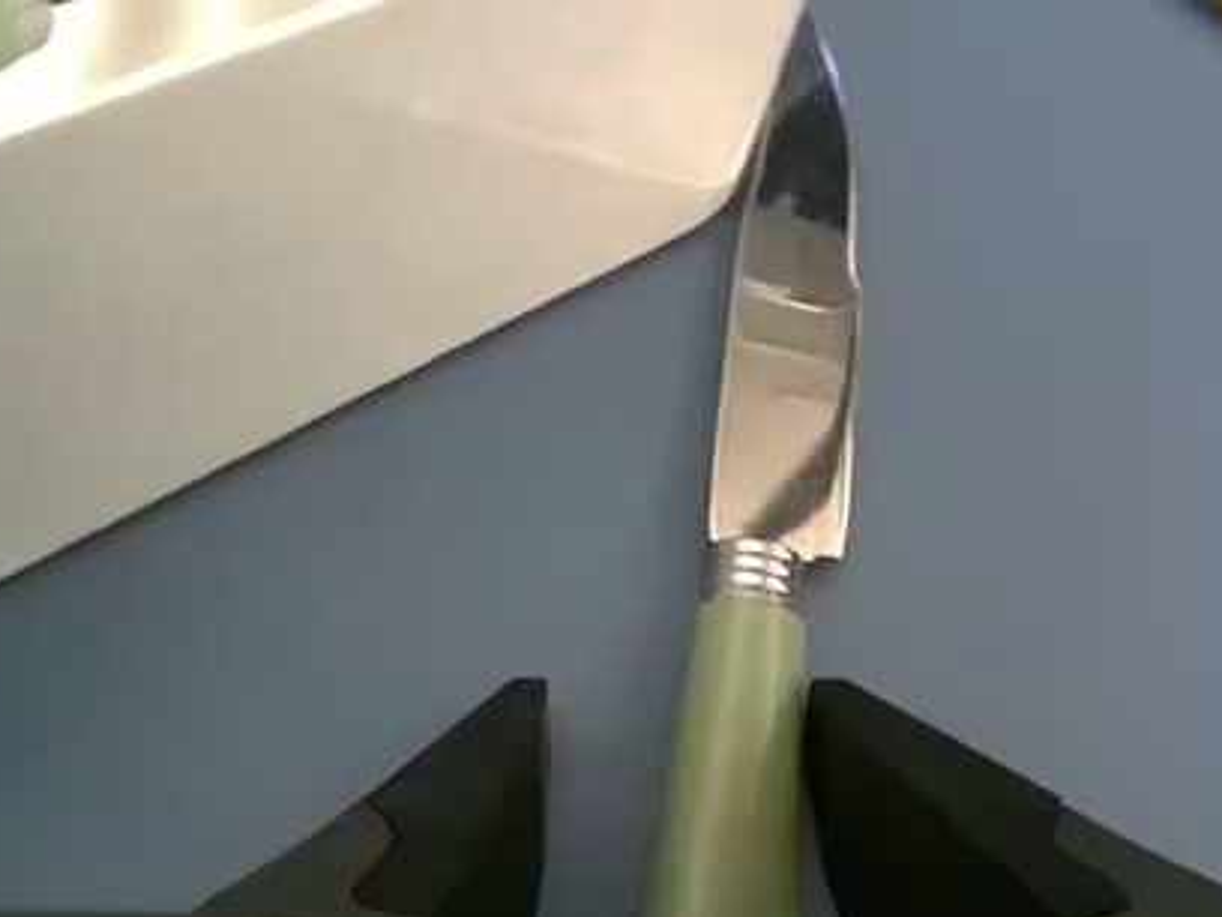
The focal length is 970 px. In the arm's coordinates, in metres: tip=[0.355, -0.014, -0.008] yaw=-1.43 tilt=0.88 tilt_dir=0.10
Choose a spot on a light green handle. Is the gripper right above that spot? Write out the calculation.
Light green handle: pixel (711, 753)
Spot straight below the gripper: (674, 719)
Error right in the picture ≈ 0.002 m
Error up in the picture ≈ -0.006 m
Picture right, in the arm's axes = (cos(yaw), sin(yaw)) = (cos(-1.43), sin(-1.43)) = (0.140, -0.990)
Picture up, in the arm's axes = (-sin(yaw), cos(yaw)) = (0.990, 0.140)
Move = error right × picture right + error up × picture up = 0.002 × (0.140, -0.990) + (-0.006) × (0.990, 0.140) = (-0.006, -0.003) m
Goal = tip + move = (0.355, -0.014) + (-0.006, -0.003) = (0.349, -0.017) m
Distance to move = √((-0.006)² + (-0.003)²) = 0.007 m
Lined up (within 0.02 m)? 0.007 < 0.02, so yes
